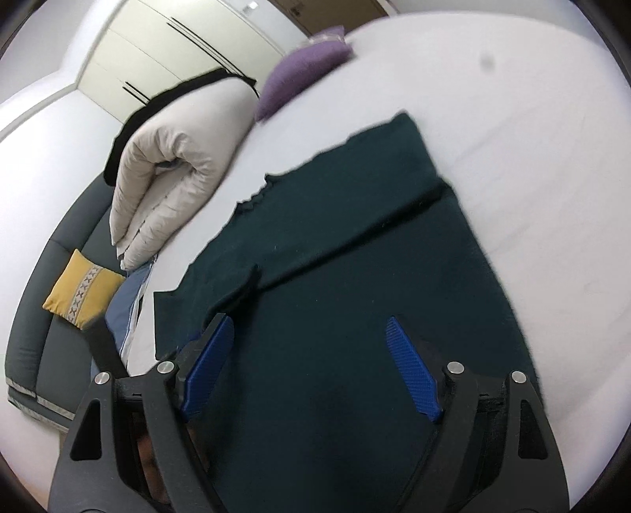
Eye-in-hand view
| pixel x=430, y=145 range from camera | 23.8 cm |
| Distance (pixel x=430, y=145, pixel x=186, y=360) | 29.6 cm |
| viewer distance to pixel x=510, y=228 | 14.1 cm |
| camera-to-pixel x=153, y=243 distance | 91.3 cm |
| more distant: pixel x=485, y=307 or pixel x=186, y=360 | Pixel x=485, y=307 |
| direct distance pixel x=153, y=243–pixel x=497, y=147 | 113.3 cm |
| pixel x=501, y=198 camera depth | 15.6 cm |
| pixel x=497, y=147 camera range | 17.3 cm |
